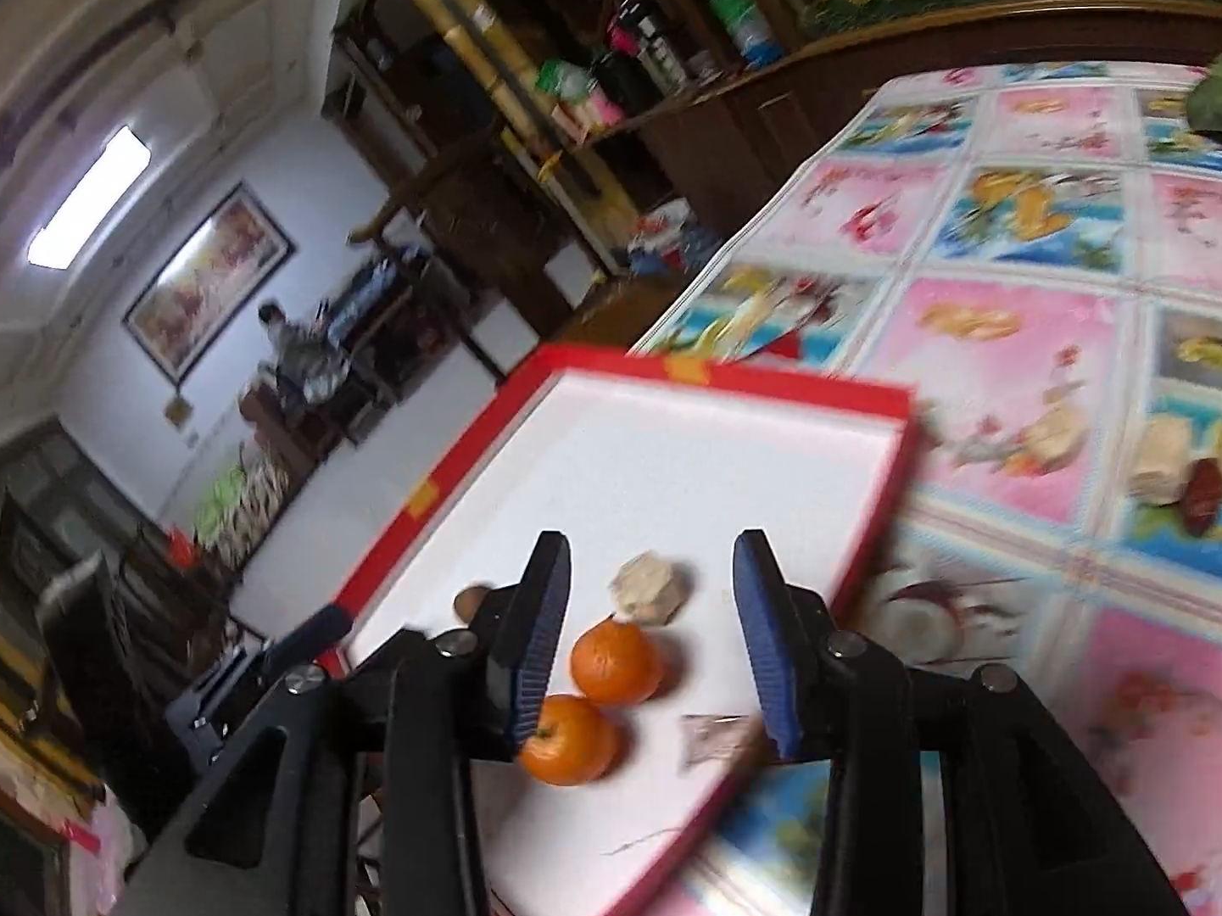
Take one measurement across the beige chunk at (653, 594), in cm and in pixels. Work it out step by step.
True size ≈ 2.7 cm
Edge pixels: (621, 566), (673, 612)
Size in pixels = √((673 − 621)² + (612 − 566)²) = 69 px
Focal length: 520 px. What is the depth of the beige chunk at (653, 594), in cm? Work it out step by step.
Depth = focal length × true size / size in pixels = 520 × 2.7 / 69 = 20.3 cm
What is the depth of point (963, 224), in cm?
26.5
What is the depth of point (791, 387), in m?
0.225
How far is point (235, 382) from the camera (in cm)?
366.2
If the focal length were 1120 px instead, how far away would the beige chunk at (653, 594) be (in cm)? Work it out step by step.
Depth = focal length × true size / size in pixels = 1120 × 2.7 / 69 = 43.8 cm
